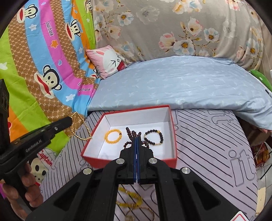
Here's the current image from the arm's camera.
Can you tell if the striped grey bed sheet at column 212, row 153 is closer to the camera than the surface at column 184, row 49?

yes

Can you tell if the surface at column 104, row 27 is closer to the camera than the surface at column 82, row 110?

no

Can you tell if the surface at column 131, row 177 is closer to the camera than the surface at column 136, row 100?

yes

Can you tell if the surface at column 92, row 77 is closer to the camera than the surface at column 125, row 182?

no

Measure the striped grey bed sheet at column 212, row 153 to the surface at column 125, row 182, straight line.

24.9 cm

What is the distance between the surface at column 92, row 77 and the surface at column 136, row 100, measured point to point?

52.4 cm

